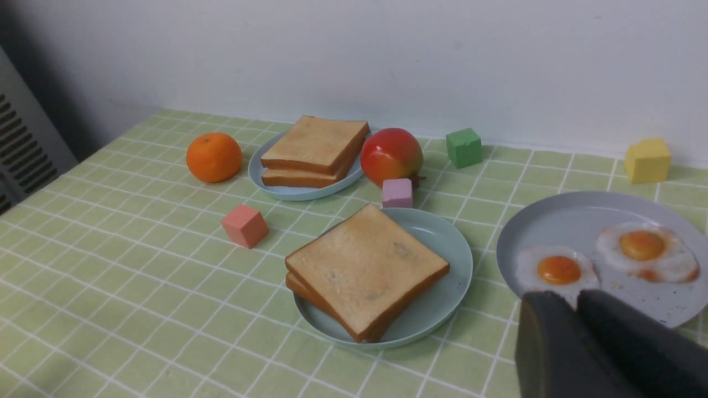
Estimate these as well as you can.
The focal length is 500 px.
point-to-point distance the plate at (564, 220)–the pink cube at (244, 225) (centimetres) ... 36
the pink cube at (244, 225) measured width (centimetres) ... 5
the slice at (365, 267) z distance from camera (centimetres) ... 48
